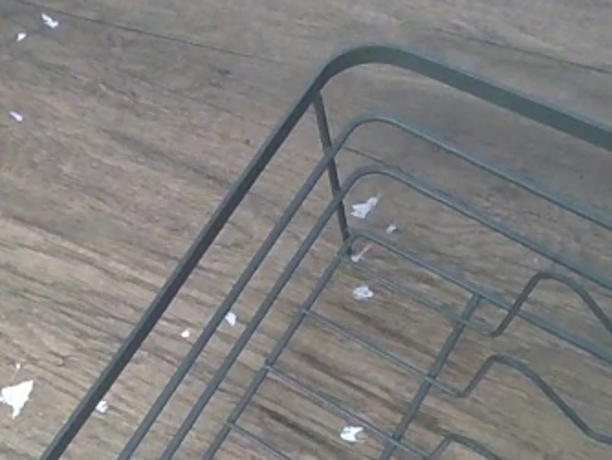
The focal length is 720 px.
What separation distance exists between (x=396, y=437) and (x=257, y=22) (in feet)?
0.81

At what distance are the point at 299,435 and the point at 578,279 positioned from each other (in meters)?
0.15

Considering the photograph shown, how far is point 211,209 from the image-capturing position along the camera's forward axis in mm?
368

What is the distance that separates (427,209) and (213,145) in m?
0.12

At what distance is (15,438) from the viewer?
0.32 meters

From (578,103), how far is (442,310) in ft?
0.45

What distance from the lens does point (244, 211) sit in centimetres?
36.7

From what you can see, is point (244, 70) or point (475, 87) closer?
point (475, 87)

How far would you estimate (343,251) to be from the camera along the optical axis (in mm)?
335

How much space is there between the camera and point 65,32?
0.43m

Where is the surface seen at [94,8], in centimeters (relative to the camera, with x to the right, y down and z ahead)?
(-13.1, -13.7, 43.5)

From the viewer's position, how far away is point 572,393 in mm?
319

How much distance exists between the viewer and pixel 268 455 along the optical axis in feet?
1.02

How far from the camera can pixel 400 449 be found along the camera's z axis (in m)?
0.31

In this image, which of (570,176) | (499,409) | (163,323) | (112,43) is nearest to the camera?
(499,409)

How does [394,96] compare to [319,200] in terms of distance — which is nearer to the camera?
[319,200]

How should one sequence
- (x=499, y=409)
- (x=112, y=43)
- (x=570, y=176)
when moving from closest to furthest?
(x=499, y=409) < (x=570, y=176) < (x=112, y=43)

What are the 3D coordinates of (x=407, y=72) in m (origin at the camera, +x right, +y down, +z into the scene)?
(0.053, -0.084, 0.398)

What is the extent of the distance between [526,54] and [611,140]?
172mm

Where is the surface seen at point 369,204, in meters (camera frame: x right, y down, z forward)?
(0.031, -0.012, 0.365)

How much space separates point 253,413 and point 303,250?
0.08m

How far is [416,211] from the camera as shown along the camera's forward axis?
1.187 ft

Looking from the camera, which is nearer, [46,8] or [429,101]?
[429,101]
